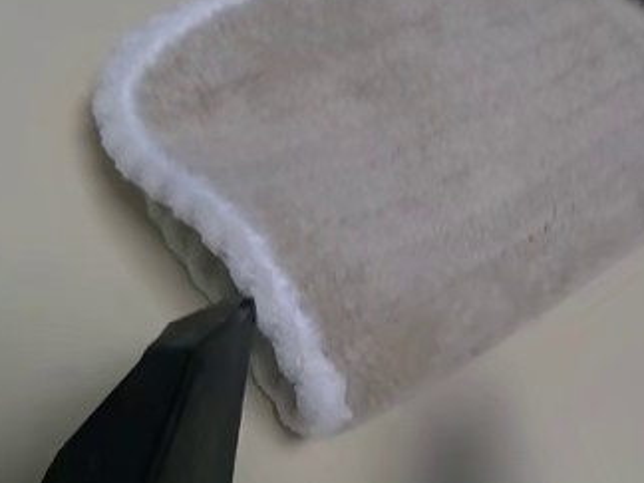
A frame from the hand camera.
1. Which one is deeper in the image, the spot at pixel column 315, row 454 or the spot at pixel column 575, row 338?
spot at pixel column 575, row 338
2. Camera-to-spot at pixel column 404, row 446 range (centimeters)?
18
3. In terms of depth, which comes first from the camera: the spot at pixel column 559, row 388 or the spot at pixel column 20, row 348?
spot at pixel column 20, row 348
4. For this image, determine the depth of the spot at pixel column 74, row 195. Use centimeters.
19
